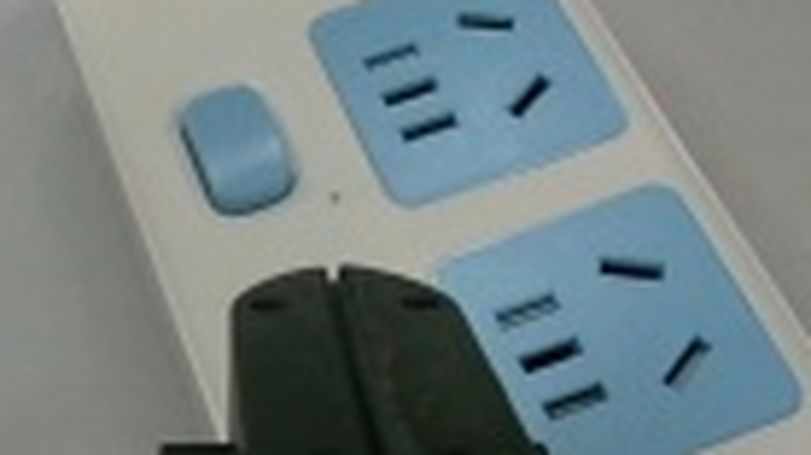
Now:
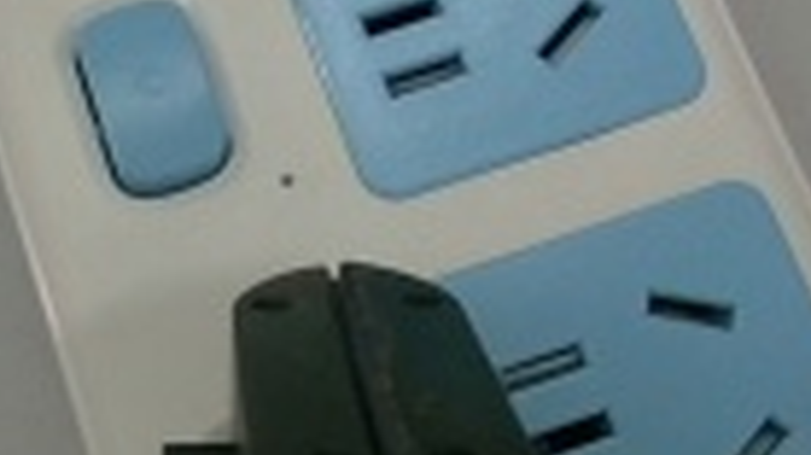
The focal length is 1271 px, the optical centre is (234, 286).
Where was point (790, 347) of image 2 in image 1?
[706, 290]
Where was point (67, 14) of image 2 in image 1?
[175, 102]
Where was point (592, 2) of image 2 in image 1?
[544, 78]
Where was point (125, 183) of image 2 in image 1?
[220, 206]
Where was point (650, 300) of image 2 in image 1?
[601, 265]
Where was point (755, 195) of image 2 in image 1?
[671, 193]
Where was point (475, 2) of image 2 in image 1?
[461, 82]
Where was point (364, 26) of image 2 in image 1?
[384, 100]
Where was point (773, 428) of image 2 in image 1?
[699, 344]
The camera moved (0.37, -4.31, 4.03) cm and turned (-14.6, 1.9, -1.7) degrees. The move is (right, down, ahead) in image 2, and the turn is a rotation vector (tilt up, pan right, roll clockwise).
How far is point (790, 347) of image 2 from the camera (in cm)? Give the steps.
In image 1: (706, 290)
Lens distortion: small
With the camera's turn undone = (706, 290) rotated by (14.6, -1.9, 1.7) degrees = (677, -25)
Disparity in y = -25 - 347 = -372 px
Pixels from centre = -25 - 286 = -311 px
Depth = (focal length * move down - pixels from centre * move ahead) / disparity = (1271 * (-4.31) - (-311) * 4.03) / (-372) = (-5478.01 - (-1253.33)) / (-372) = -4224.68 / (-372) = 11.4 cm
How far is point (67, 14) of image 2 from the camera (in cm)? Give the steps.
In image 1: (175, 102)
Lens distortion: small
With the camera's turn undone = (175, 102) rotated by (14.6, -1.9, 1.7) degrees = (137, -253)
Disparity in y = -253 - 14 = -267 px
Pixels from centre = -253 - 286 = -539 px
Depth = (focal length * move down - pixels from centre * move ahead) / disparity = (1271 * (-4.31) - (-539) * 4.03) / (-267) = (-5478.01 - (-2172.17)) / (-267) = -3305.84 / (-267) = 12.4 cm
